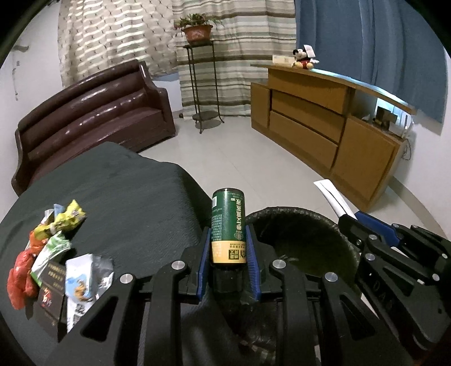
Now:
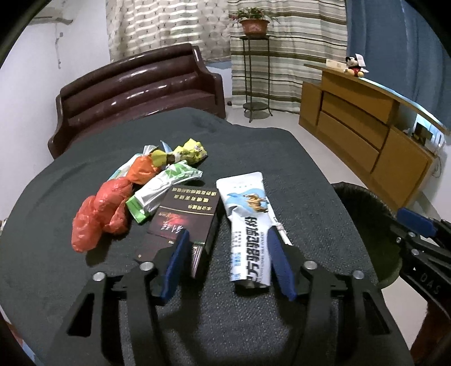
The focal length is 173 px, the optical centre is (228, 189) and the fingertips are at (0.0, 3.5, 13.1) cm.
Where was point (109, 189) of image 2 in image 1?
[19, 262]
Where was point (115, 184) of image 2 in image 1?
[23, 257]
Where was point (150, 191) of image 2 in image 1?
[38, 265]
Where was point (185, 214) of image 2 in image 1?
[52, 291]
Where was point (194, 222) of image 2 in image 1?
[55, 299]
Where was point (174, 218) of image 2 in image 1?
[48, 292]
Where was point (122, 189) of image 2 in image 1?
[26, 262]
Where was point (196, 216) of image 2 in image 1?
[56, 294]
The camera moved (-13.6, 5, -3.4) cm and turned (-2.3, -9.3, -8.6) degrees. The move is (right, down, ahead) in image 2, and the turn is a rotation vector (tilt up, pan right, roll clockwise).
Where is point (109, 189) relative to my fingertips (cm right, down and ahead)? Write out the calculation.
Match in image 1: (19, 262)
Lens distortion: too large to triangulate
Estimated depth ≈ 14.7 cm
Right of the camera ≈ -12.3 cm
Down from the camera ≈ 0.0 cm
Offset = (right, down, depth) − fingertips = (-12.3, 0.0, 14.7) − (0.0, 3.5, 13.1) = (-12.3, -3.5, 1.6) cm
Is that point where the fingertips would close? no
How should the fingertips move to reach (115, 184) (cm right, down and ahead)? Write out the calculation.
Match in image 1: (23, 257)
Lens distortion: too large to triangulate
Estimated depth ≈ 15.4 cm
Right of the camera ≈ -11.9 cm
Down from the camera ≈ -0.5 cm
Offset = (right, down, depth) − fingertips = (-11.9, -0.5, 15.4) − (0.0, 3.5, 13.1) = (-11.9, -4.0, 2.3) cm
Is that point where the fingertips would close? no
